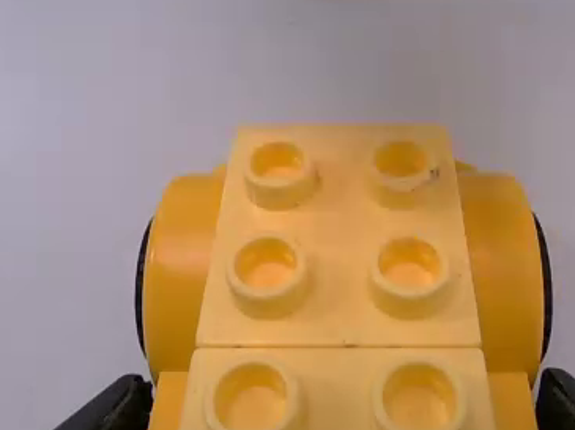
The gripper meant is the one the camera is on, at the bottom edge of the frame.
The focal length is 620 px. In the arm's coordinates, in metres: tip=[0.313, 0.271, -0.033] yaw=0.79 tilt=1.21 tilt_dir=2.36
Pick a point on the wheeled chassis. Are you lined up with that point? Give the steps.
Wheeled chassis: at (341, 311)
Spot straight below the gripper: (345, 410)
Gap right in the picture ~ -0.001 m
Gap up in the picture ~ -0.002 m
Picture right, in the arm's axes = (cos(yaw), sin(yaw)) = (cos(0.79), sin(0.79)) = (0.704, 0.710)
Picture up, in the arm's axes = (-sin(yaw), cos(yaw)) = (-0.710, 0.704)
Move = gap right * picture right + gap up * picture up = -0.001 * (0.704, 0.710) + (-0.002) * (-0.710, 0.704) = (0.001, -0.002) m
Target = tip + move = (0.313, 0.271) + (0.001, -0.002) = (0.314, 0.269) m
Distance to move = sqrt(0.001**2 + (-0.002)**2) = 0.002 m
Lined up (within 0.02 m)? 0.002 < 0.02, so yes
